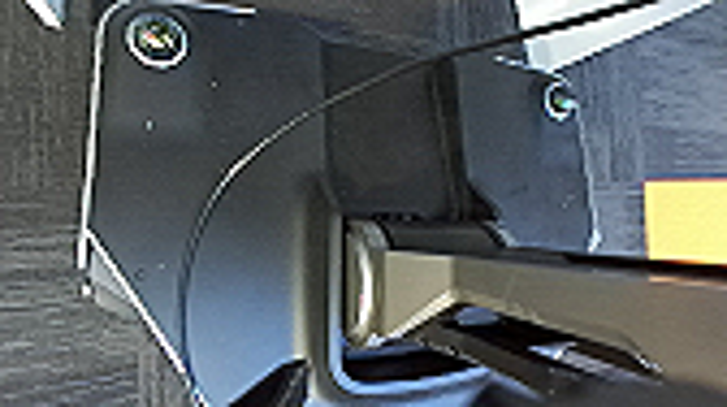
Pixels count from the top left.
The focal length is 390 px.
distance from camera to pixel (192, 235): 370 mm
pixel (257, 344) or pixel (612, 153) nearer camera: pixel (257, 344)
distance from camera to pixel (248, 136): 406 mm
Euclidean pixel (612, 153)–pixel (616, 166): 37 mm
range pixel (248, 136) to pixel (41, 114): 394 mm
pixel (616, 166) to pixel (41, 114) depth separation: 444 mm
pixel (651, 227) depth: 1036 mm
